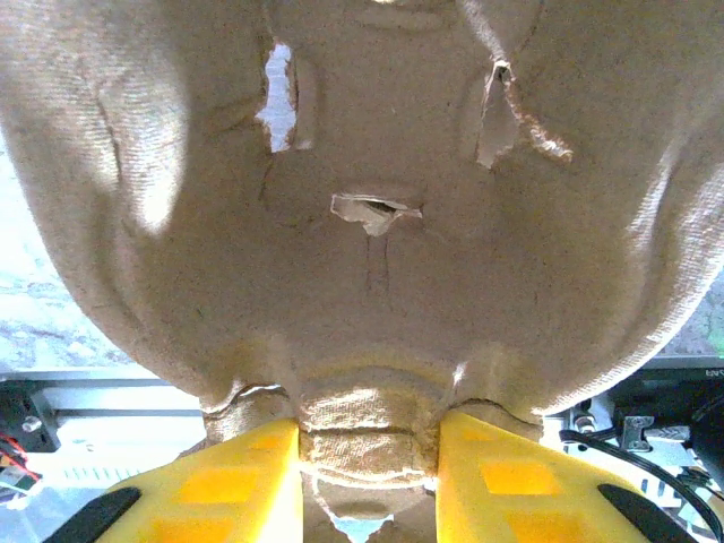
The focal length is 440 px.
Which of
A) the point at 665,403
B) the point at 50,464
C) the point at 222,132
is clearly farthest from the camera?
the point at 50,464

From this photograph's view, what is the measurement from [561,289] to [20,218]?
0.351 meters

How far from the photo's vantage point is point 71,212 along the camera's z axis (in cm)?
6.7

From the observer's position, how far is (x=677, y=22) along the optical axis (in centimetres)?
6.1

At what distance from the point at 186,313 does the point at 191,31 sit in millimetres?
50

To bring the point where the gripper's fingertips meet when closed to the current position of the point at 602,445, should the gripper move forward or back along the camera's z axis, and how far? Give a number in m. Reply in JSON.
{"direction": "forward", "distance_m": 0.203}

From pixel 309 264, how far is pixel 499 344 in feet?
0.151

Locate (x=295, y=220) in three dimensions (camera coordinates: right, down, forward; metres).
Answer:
(-0.017, -0.013, 0.112)

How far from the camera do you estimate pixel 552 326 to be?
89 millimetres

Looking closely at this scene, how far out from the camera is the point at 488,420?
3.66 inches

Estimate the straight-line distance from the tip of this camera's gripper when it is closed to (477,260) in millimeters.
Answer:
46

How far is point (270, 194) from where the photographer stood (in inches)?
4.30

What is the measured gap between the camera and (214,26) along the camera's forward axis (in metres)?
0.077

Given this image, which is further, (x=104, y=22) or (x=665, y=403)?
(x=665, y=403)

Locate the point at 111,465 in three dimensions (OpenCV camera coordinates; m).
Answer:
(-0.226, 0.174, 0.392)

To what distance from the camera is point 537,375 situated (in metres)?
0.089

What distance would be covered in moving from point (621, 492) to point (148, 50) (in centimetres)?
9.4

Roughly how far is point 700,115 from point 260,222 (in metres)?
0.085

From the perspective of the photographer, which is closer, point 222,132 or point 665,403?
point 222,132

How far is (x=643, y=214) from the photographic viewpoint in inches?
2.83

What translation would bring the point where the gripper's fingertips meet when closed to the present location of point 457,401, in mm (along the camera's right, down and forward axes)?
(19, -8, 1)

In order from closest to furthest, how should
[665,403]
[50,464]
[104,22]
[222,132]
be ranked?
[104,22] → [222,132] → [665,403] → [50,464]

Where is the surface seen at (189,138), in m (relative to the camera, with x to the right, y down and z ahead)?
(-0.031, -0.024, 0.078)

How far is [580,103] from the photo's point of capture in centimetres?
7.7

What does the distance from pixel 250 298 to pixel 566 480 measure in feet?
0.221

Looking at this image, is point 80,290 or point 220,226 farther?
point 220,226

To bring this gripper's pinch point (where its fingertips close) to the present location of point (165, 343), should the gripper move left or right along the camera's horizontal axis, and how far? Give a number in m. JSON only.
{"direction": "left", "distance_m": 0.038}
